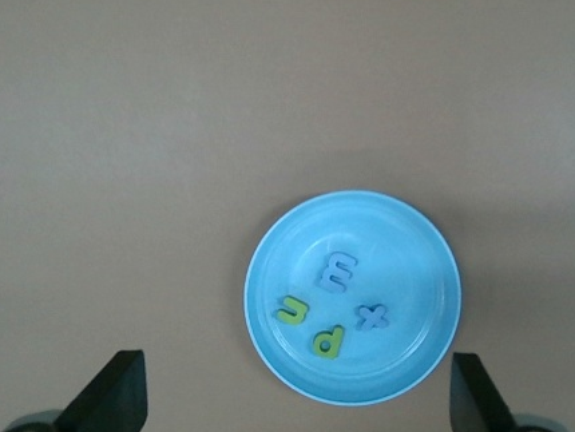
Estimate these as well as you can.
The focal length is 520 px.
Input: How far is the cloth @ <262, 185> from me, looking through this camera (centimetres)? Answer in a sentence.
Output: I'd need a view that shows the cloth, and this one doesn't.
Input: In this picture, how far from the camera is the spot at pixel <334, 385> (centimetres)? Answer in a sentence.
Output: The spot at pixel <334, 385> is at a depth of 49.3 cm.
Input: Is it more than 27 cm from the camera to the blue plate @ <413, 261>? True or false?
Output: true
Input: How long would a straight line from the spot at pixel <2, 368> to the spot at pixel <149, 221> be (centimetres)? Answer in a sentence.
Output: The segment joining the spot at pixel <2, 368> and the spot at pixel <149, 221> has a length of 19.8 cm.
